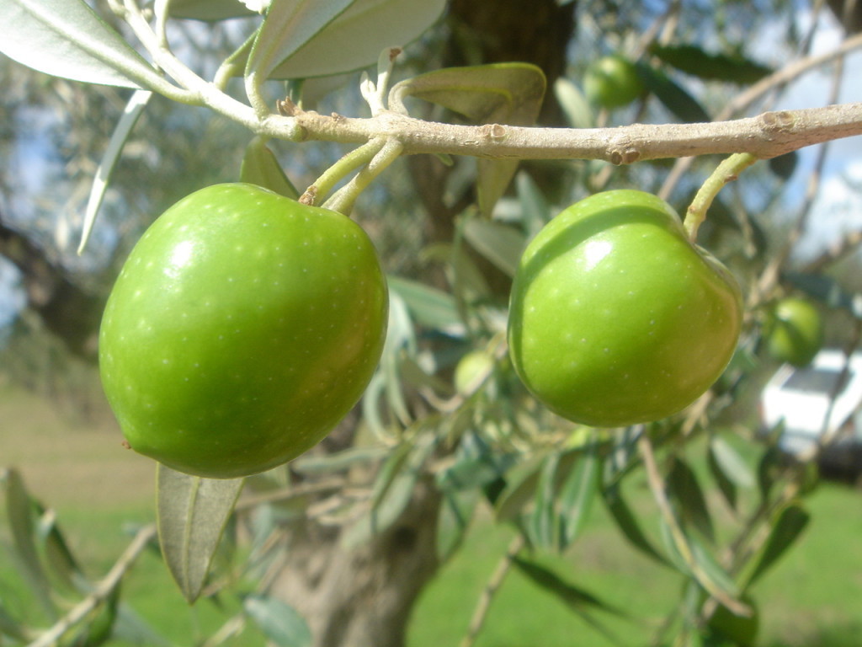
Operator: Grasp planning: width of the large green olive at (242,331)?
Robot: 2.4 cm.
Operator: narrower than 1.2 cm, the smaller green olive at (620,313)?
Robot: No.
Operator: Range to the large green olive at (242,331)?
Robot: 9.5 cm.
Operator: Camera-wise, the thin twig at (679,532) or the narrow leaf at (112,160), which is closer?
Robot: The narrow leaf.
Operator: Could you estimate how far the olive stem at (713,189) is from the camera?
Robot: 10.2 cm.
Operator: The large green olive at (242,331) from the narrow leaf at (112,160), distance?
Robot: 3.3 cm.
